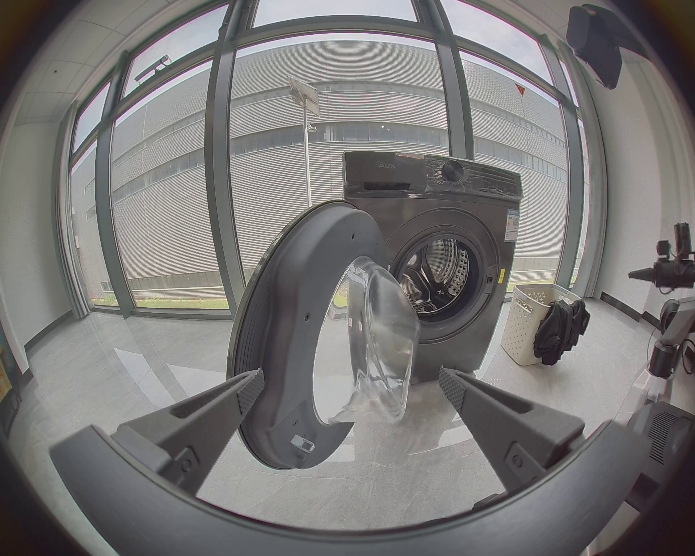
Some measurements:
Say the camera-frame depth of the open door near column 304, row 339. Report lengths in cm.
Roughly 17.1 centimetres
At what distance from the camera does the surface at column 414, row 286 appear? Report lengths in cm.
Roughly 64.1 centimetres
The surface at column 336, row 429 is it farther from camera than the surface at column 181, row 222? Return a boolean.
False
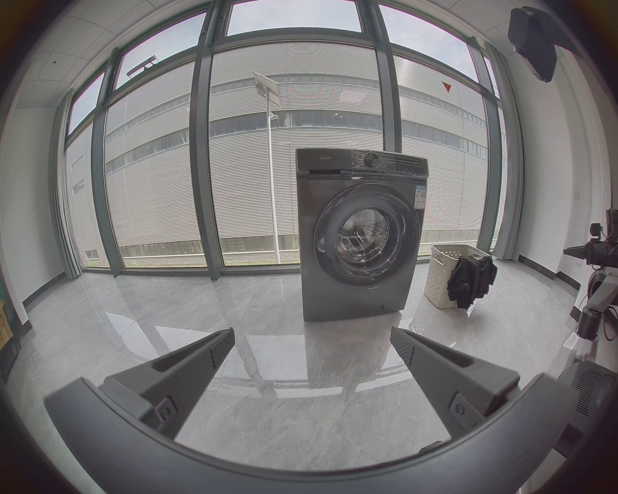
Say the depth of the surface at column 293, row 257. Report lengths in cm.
Roughly 143.9 centimetres
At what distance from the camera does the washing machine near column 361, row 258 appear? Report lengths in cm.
Roughly 77.6 centimetres
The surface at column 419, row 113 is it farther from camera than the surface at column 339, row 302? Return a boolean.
True
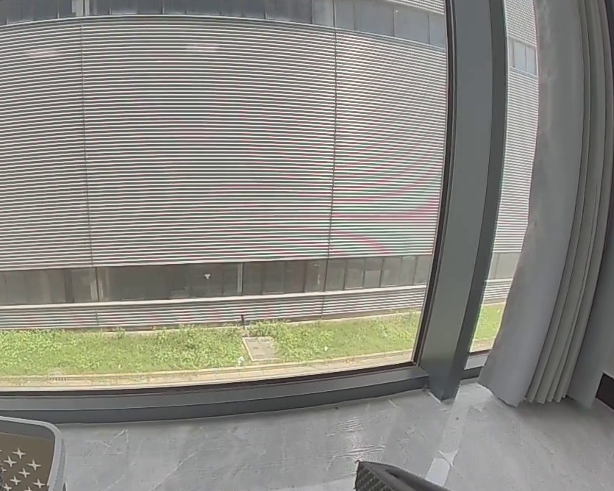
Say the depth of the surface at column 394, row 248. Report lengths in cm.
Roughly 120.0 centimetres
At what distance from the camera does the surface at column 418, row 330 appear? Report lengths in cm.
Roughly 131.7 centimetres
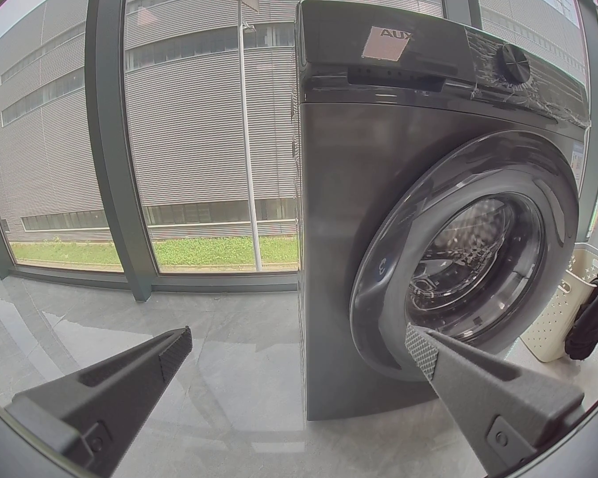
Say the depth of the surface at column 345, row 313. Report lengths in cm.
Roughly 34.4 centimetres
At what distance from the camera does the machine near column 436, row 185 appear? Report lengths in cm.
Roughly 23.1 centimetres
